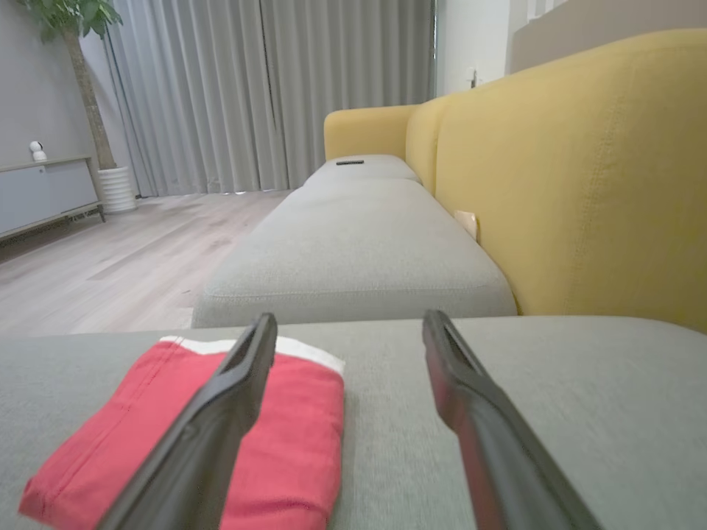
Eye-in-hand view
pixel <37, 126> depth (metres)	2.6
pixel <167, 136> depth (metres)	3.6
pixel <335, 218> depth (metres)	0.9
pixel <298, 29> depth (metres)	3.3
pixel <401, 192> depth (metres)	1.2
